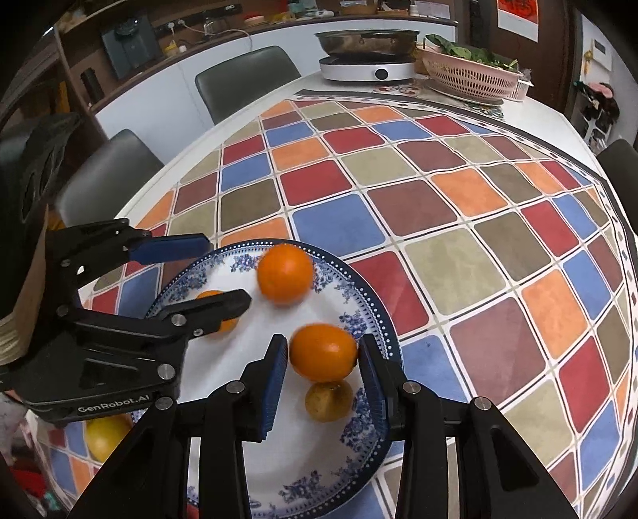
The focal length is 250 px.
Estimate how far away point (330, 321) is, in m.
0.161
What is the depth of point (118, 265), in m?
0.119
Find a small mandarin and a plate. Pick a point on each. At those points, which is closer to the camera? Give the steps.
Small mandarin: pixel (284, 271), depth ≈ 15.2 cm
Plate: pixel (309, 465), depth ≈ 11.3 cm
Compare the depths: 11.3 < 15.2
Closer: plate
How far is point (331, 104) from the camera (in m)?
0.386
